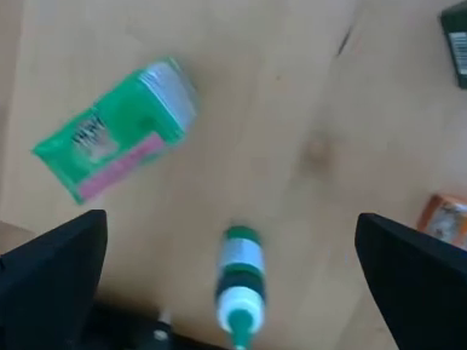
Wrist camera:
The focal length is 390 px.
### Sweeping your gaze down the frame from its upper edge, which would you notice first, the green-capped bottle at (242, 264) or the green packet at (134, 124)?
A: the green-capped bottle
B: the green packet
B: the green packet

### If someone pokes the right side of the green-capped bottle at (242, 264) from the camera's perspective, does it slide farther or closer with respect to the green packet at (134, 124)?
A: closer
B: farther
A: closer

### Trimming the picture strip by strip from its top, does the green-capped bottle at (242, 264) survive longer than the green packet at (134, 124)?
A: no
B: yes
B: yes

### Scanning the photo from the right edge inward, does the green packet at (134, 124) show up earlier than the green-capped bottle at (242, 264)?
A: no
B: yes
A: no

